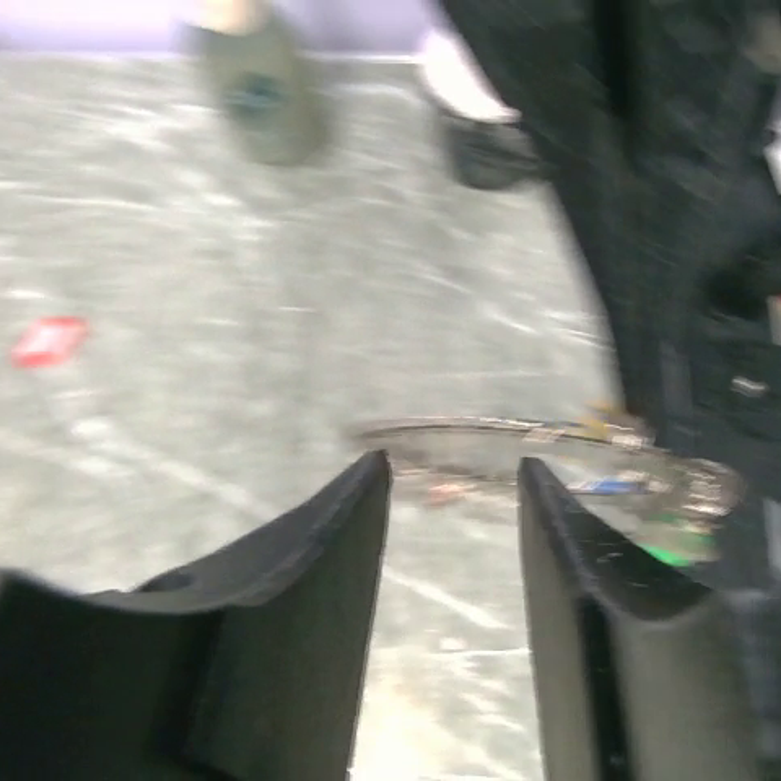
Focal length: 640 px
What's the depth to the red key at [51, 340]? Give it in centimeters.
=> 52.7 centimeters
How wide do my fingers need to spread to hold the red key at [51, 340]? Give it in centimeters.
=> 5.3 centimeters
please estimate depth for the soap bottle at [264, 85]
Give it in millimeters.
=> 478 millimeters
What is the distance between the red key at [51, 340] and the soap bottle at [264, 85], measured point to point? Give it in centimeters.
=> 27.6 centimeters
